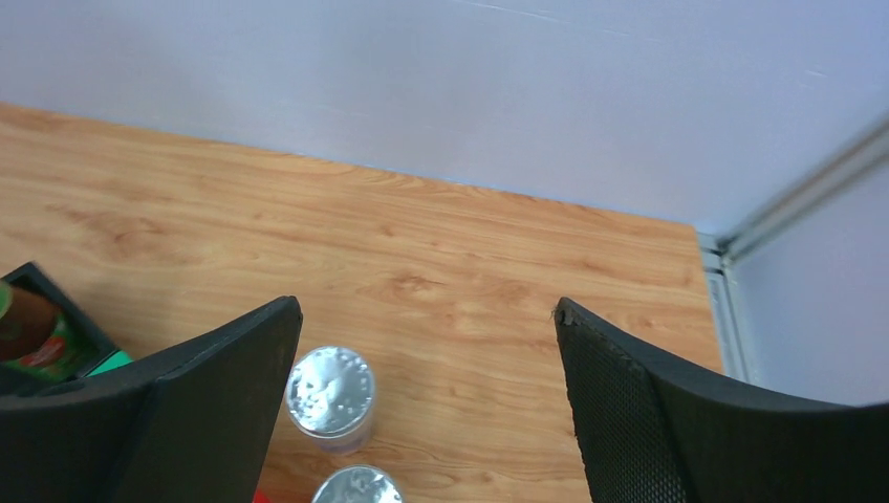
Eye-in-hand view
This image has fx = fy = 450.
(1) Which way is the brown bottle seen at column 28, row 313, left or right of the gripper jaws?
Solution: left
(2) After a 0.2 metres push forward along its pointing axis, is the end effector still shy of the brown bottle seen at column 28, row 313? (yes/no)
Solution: No.
